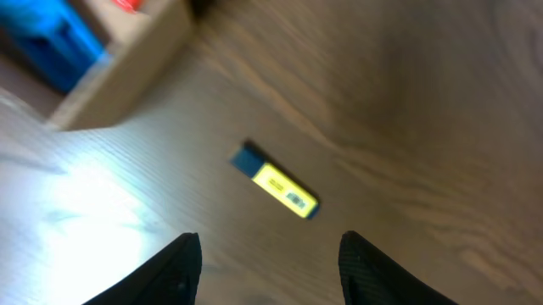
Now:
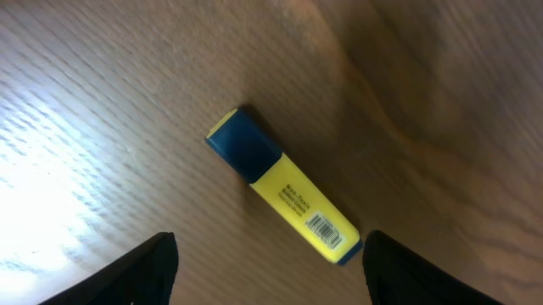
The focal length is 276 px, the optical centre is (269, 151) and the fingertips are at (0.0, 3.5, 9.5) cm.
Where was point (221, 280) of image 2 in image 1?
[252, 243]
